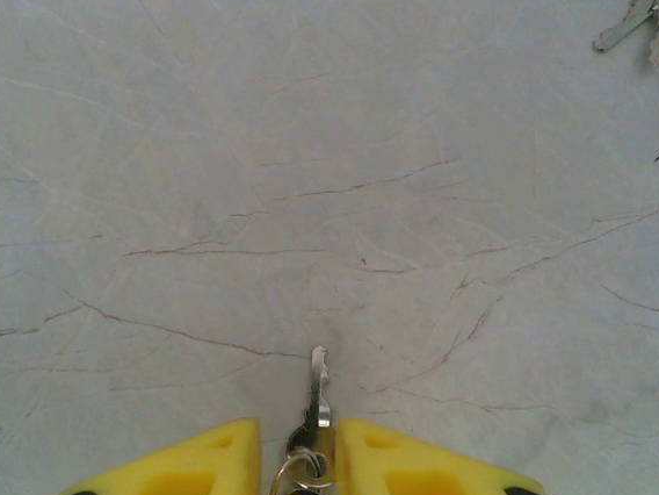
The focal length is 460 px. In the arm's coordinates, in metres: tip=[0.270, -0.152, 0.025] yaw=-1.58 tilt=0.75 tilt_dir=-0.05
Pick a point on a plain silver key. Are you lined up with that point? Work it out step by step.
Plain silver key: pixel (317, 386)
Spot straight below the gripper: (297, 441)
Gap right in the image ≈ 0.004 m
Gap up in the image ≈ 0.012 m
Image right, in the arm's axes = (cos(yaw), sin(yaw)) = (cos(-1.58), sin(-1.58)) = (-0.009, -1.000)
Image up, in the arm's axes = (-sin(yaw), cos(yaw)) = (1.000, -0.009)
Move = gap right × image right + gap up × image up = 0.004 × (-0.009, -1.000) + 0.012 × (1.000, -0.009) = (0.012, -0.004) m
Goal = tip + move = (0.270, -0.152) + (0.012, -0.004) = (0.282, -0.156) m
Length of the move = √(0.012² + (-0.004)²) = 0.013 m
Lined up (within 0.02 m)? 0.013 < 0.02, so yes
